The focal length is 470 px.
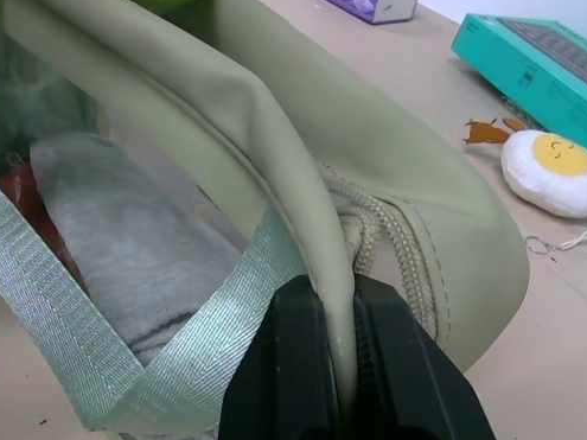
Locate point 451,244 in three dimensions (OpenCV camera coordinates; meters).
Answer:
(0.034, 0.005, 0.103)

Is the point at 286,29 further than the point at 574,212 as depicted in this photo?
No

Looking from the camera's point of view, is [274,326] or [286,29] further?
[286,29]

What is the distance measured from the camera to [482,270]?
0.106 m

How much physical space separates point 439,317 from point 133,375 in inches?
3.15

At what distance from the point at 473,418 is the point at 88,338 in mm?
109

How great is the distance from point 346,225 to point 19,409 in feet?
0.580

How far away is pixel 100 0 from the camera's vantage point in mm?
109

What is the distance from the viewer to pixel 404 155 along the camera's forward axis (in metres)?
0.123

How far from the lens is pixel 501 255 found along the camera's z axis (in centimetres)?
10.9

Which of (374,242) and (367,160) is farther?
(367,160)

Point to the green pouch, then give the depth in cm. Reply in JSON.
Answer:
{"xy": [267, 134], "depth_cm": 9.9}

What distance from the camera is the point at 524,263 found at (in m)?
0.116

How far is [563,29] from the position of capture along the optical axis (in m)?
0.601

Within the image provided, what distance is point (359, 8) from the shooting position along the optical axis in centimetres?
65.7

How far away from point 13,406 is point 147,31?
17.3cm

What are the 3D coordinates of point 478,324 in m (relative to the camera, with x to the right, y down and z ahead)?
(0.042, 0.024, 0.107)

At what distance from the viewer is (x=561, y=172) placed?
0.365m
